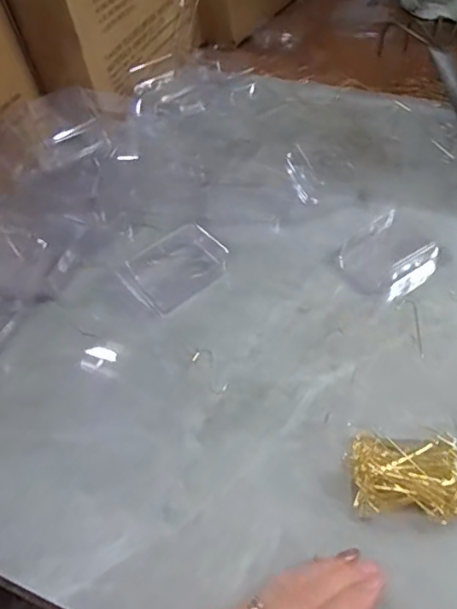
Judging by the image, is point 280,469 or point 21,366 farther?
point 21,366

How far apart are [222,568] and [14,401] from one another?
0.20 meters

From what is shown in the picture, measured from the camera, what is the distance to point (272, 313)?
1.519ft

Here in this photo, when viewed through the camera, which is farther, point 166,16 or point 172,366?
point 166,16

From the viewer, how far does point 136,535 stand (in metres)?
0.37

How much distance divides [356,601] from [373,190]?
1.218 ft

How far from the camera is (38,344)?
0.47 metres

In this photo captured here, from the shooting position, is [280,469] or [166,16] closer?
[280,469]

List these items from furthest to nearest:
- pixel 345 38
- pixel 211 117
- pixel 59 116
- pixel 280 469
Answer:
1. pixel 345 38
2. pixel 211 117
3. pixel 59 116
4. pixel 280 469

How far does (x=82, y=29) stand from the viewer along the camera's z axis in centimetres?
54.9

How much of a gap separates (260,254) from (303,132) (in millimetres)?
197

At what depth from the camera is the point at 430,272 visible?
0.46m

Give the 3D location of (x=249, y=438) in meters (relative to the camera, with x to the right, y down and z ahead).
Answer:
(0.016, 0.090, 0.393)

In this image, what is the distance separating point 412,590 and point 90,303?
0.33m

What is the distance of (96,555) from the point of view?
36.1cm

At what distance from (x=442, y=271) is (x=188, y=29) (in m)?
0.51

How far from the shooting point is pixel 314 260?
489 mm

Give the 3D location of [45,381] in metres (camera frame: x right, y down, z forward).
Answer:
(-0.136, 0.055, 0.444)

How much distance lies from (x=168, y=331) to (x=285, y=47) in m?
0.54

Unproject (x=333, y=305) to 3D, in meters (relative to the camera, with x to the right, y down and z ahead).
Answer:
(0.088, -0.001, 0.454)

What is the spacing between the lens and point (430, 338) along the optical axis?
16.65 inches

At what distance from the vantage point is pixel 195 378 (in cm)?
43.0

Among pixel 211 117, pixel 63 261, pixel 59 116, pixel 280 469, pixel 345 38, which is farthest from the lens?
pixel 345 38
